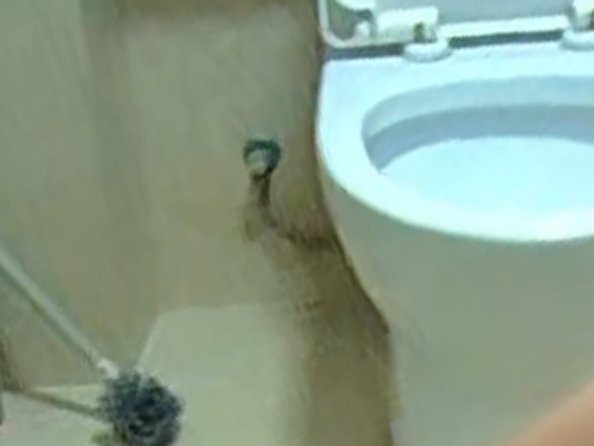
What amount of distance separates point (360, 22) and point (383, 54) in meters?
0.040

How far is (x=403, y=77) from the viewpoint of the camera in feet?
4.293

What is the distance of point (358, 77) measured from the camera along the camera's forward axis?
1.297m

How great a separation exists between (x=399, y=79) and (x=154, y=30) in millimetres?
430

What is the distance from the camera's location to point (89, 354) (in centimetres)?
146.9

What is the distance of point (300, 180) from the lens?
153.7 centimetres

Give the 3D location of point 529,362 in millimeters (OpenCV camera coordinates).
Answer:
(211, 127, 1238)

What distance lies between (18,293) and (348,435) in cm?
38.8

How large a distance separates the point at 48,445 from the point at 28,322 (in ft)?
0.443

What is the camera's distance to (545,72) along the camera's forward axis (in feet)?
4.266

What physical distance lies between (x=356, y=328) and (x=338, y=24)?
28.8cm

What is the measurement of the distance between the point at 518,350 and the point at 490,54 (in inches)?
11.45

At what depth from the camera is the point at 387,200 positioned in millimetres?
1236

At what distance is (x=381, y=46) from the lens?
1323mm

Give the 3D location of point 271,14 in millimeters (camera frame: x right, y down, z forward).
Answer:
(-36, -278, 1830)

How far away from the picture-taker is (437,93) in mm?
1300

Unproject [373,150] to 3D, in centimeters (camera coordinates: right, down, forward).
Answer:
(7.1, -6.6, 127.1)

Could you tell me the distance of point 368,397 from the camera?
1.300 metres
